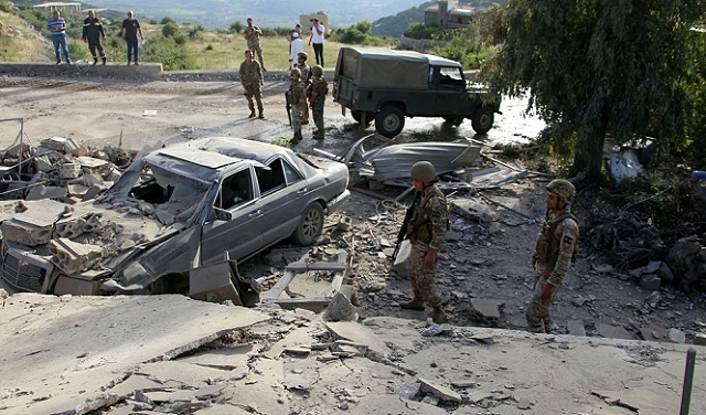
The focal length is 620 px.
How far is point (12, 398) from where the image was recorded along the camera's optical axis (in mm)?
3582

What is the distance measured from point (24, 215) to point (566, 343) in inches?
214

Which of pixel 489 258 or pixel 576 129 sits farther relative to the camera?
pixel 576 129

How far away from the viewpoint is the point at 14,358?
14.6 feet

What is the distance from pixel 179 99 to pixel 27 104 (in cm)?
366

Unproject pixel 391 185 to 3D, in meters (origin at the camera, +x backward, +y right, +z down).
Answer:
(-10.58, 0.65, -0.37)

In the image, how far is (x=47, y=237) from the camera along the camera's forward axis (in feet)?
20.4

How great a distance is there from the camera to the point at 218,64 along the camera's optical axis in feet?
75.3

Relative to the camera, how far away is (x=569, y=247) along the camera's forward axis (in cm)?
545

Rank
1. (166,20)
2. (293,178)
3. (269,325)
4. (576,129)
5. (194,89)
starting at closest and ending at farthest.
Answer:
1. (269,325)
2. (293,178)
3. (576,129)
4. (194,89)
5. (166,20)

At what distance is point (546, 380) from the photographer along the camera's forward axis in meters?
4.28

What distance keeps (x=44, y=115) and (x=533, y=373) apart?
13517 millimetres

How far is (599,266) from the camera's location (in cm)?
823

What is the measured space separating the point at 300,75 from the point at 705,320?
8.57 m

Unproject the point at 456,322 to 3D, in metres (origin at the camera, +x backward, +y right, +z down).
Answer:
(-6.75, 1.12, 1.26)

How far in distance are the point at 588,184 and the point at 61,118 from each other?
11.5 meters

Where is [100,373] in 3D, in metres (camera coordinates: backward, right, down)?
(-3.87, -1.57, 1.04)

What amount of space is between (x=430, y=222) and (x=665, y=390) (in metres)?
2.62

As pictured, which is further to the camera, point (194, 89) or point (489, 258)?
point (194, 89)

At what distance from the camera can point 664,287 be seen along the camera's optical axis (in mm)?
7809

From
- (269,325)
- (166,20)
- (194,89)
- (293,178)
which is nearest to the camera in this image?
(269,325)

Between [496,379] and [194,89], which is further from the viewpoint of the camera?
[194,89]

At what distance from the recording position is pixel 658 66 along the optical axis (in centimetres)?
1012
